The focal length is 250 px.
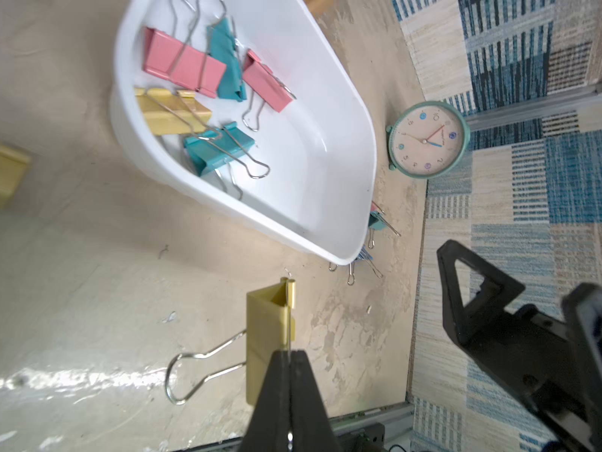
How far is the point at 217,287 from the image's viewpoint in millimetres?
204

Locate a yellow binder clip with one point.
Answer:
(268, 332)

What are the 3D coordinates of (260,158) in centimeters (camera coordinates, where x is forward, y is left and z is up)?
(23.5, 3.8, 6.0)

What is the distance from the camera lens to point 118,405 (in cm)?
15.4

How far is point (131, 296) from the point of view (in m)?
0.156

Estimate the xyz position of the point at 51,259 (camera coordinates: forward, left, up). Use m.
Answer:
(0.126, 0.130, -0.016)

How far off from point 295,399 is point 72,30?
0.193 meters

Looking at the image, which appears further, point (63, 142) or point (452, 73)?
point (452, 73)

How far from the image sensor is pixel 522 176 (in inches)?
25.20

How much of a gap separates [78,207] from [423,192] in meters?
0.763

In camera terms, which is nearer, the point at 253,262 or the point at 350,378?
the point at 253,262

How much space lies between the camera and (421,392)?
0.654 meters

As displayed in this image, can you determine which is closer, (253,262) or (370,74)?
(253,262)

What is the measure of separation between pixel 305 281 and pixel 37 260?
226 millimetres

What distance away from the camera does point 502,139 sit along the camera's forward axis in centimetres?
67.4

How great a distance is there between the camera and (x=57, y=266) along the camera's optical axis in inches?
5.05

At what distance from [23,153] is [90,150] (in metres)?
0.027

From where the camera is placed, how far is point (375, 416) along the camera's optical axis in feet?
1.412
